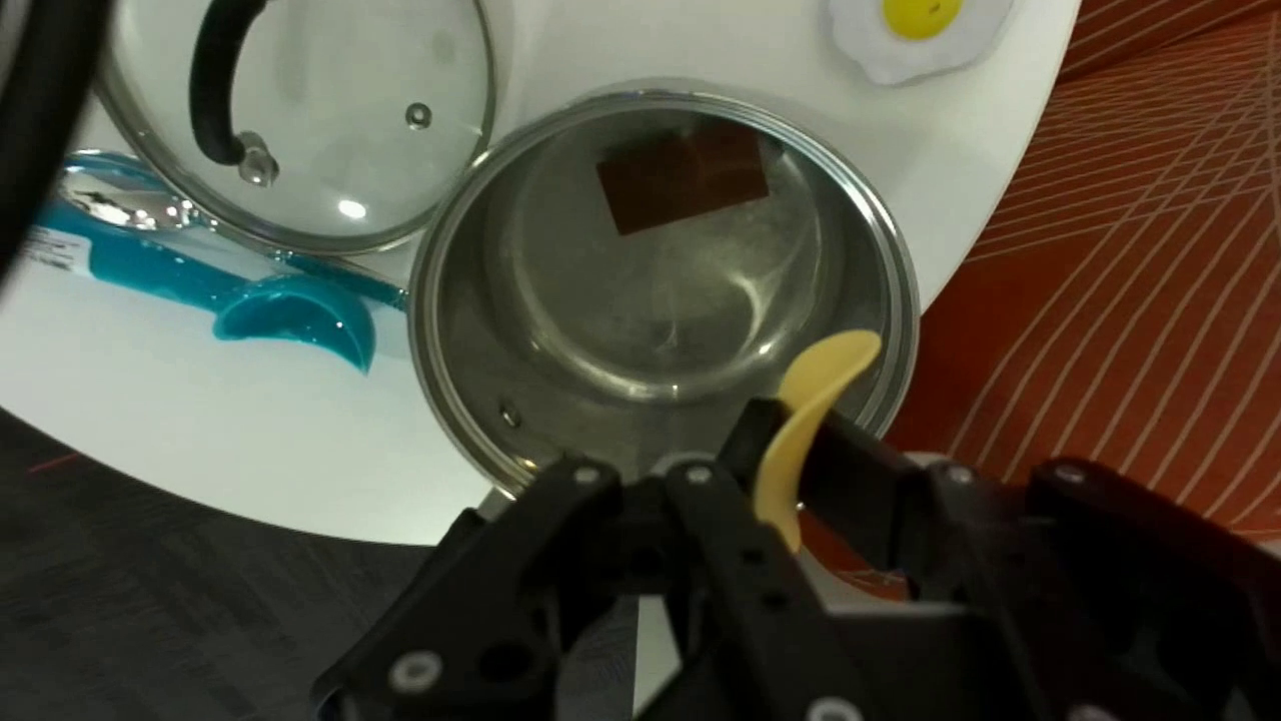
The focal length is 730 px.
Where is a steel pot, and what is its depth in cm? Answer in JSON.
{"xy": [602, 336], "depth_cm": 36.6}
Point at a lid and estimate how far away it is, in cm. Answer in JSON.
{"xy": [313, 136], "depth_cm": 32.4}
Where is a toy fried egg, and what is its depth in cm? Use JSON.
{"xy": [909, 38], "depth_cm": 29.2}
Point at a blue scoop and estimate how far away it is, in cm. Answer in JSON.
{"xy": [300, 308], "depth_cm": 34.0}
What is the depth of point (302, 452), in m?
0.41
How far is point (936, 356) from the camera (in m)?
0.40
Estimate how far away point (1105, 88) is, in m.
0.51
